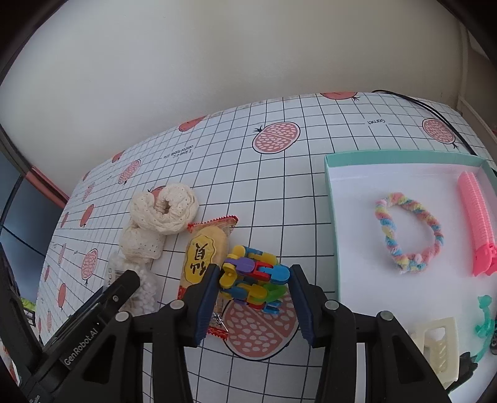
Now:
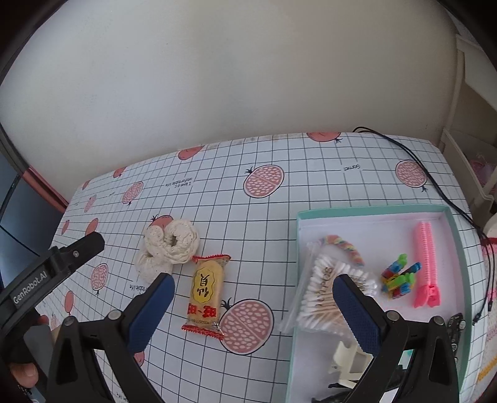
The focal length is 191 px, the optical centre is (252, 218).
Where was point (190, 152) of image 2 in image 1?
[192, 123]
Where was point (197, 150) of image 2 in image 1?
[199, 120]
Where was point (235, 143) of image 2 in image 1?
[241, 107]
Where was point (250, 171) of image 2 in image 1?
[260, 130]
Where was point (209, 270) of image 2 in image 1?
[208, 237]
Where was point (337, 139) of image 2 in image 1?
[354, 97]
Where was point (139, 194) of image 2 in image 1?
[135, 171]
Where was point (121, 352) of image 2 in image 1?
on the gripper
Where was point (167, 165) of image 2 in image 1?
[167, 139]
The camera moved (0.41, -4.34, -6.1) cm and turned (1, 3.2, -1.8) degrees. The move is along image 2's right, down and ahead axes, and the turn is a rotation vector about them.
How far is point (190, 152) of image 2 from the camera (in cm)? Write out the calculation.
In image 1: (192, 123)
Lens distortion: too large to triangulate
Estimated depth ≈ 40.3 cm
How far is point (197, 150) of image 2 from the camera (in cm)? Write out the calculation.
In image 1: (199, 120)
Lens distortion: too large to triangulate
Estimated depth ≈ 39.8 cm
